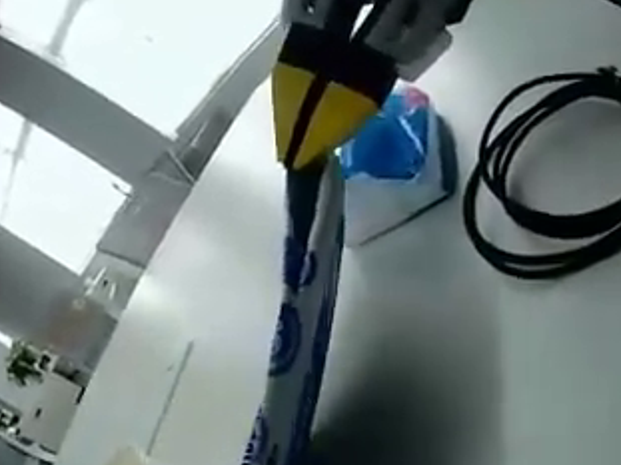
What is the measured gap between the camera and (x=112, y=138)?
2888 millimetres

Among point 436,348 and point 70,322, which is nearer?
point 436,348

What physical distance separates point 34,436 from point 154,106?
8.178 ft

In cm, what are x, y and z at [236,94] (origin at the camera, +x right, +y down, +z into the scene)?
(-42.5, -87.1, 251.3)

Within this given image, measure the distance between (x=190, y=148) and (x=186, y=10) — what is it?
87.7 centimetres

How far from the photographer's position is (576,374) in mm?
138

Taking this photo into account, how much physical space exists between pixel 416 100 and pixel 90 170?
3.48 m

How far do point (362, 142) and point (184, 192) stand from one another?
1.47 m

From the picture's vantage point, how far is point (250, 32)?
2.28 metres

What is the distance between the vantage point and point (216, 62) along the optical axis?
2.45 m

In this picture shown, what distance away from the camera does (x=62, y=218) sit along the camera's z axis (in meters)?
3.70

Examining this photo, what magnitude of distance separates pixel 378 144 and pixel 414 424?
0.649 feet

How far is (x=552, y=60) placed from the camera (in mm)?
278

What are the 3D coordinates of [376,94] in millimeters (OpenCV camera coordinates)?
(29, -61, 176)

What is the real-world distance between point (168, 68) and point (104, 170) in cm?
112.0

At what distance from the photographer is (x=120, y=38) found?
93.70 inches

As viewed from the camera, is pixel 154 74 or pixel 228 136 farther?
pixel 154 74

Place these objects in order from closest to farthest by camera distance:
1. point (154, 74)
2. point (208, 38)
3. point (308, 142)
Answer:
point (308, 142), point (208, 38), point (154, 74)

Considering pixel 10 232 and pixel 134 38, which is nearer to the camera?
pixel 134 38

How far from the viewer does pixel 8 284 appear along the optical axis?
14.648 feet

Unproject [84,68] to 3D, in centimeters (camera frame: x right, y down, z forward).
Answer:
(-150.8, -126.0, 255.4)

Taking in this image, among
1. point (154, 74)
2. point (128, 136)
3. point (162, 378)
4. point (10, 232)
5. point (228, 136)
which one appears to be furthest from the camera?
point (10, 232)

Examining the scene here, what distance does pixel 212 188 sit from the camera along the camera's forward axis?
102.4cm
